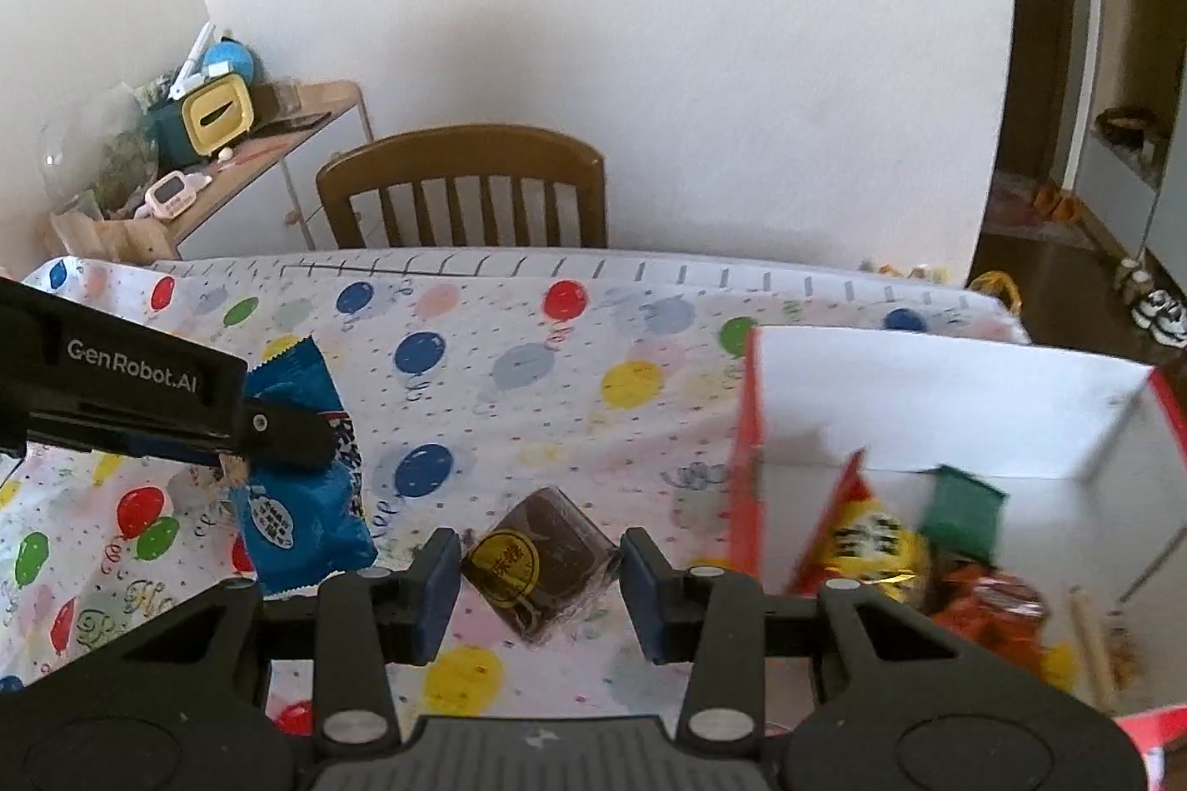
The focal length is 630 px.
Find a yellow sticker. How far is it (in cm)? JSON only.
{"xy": [506, 554], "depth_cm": 13.5}
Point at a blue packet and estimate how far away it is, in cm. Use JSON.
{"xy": [302, 521], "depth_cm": 18.9}
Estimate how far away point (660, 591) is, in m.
0.097
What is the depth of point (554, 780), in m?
0.049
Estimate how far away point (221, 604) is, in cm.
7.8
